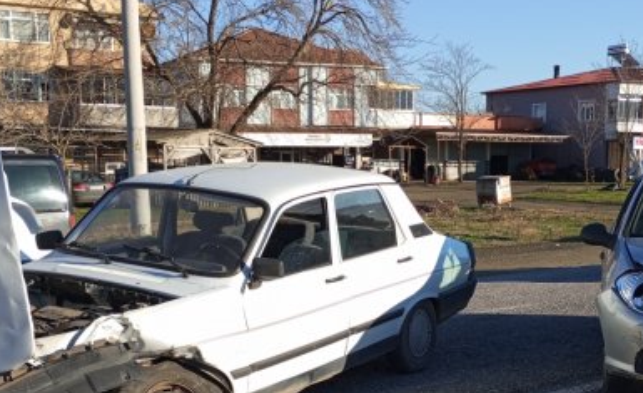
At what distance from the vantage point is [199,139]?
96.5 feet

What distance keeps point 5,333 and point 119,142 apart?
119 feet

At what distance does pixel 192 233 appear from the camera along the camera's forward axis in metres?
5.15

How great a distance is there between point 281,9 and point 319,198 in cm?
2116

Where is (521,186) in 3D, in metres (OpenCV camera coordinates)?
(11.86, -0.60, 45.80)

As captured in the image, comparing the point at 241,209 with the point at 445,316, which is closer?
the point at 241,209

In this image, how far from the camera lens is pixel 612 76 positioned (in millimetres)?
56261

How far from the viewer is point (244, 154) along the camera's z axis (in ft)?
105

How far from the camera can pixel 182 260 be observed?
16.0ft

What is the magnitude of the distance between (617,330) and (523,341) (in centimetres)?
232

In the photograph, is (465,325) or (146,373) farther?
(465,325)

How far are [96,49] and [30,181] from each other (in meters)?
17.8

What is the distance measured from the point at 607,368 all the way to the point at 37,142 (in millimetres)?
25637

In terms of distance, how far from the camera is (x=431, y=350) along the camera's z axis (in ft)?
20.6

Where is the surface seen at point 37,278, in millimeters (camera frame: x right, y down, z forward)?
(-1686, 496, 4867)

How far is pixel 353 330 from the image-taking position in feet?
17.4

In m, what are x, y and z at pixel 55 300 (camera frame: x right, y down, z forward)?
(-1.59, 0.63, 4.88)

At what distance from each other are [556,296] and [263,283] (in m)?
5.68

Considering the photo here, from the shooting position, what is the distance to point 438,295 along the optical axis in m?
6.28

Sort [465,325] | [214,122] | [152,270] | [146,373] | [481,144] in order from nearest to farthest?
[146,373] < [152,270] < [465,325] < [214,122] < [481,144]

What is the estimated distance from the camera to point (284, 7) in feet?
84.1

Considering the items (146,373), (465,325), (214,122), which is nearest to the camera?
(146,373)

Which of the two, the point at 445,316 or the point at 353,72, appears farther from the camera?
the point at 353,72
